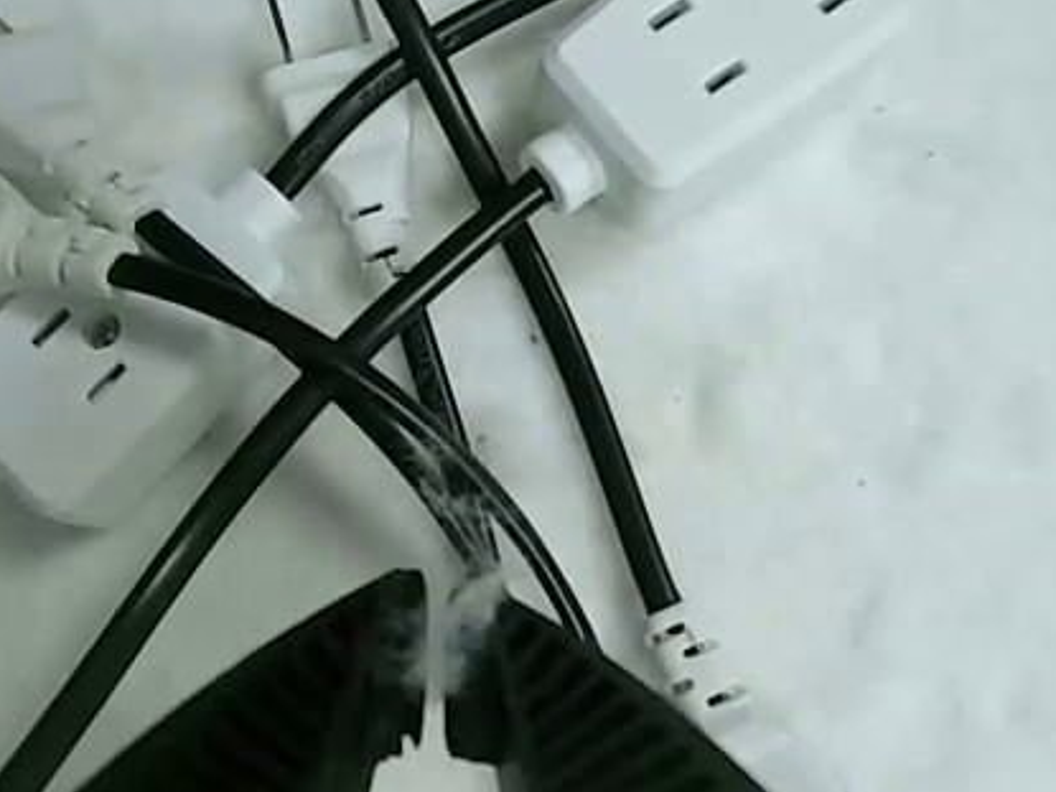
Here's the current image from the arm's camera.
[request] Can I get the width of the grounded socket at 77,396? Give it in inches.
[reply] Around 1.3 inches.
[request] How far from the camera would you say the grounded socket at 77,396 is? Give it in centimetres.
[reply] Around 16.5 centimetres.
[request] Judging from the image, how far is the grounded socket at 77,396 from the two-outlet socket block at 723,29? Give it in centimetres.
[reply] Around 10.5 centimetres.
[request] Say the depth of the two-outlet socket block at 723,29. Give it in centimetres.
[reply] Around 16.3 centimetres.
